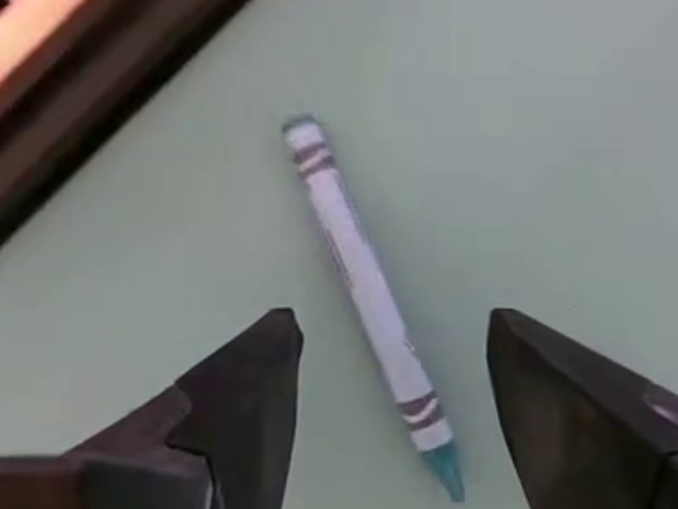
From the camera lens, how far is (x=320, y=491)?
5.39 inches

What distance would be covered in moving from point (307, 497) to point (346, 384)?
0.027 metres

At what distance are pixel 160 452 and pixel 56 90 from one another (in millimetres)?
100

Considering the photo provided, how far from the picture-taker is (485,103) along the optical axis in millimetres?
138

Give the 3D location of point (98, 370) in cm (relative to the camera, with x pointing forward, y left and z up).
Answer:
(14.0, 5.7, -2.7)

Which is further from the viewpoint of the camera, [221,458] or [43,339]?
[43,339]

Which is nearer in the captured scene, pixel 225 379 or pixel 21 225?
pixel 225 379

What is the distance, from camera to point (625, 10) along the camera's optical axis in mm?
138

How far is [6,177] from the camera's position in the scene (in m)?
0.129

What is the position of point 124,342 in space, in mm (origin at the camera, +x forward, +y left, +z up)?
(140, 50, -21)

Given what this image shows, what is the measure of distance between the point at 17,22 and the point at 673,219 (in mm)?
156

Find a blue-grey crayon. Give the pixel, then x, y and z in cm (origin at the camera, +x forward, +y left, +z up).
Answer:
(368,302), at (13.7, -0.7, -1.1)

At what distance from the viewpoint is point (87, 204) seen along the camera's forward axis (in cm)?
14.1

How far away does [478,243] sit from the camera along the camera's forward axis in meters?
0.137

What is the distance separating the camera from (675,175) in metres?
0.136

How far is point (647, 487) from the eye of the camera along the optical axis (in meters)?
0.061

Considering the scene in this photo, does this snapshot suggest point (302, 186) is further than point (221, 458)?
Yes

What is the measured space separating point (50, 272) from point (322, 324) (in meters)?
0.066
